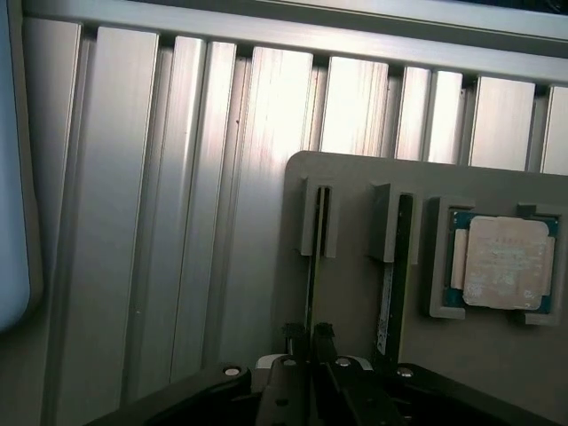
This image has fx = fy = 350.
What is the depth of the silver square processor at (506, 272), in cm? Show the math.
Physical size ~ 4.3 cm
Edge pixels: (503, 309), (511, 218)
Apparent size = sqrt((511 - 503)**2 + (309 - 218)**2) = 91 px
Distance = focal length * physical size / apparent size = 350 * 4.3 / 91 = 16.5 cm
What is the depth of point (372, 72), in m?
0.181
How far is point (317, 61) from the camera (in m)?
0.185
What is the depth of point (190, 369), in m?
0.179
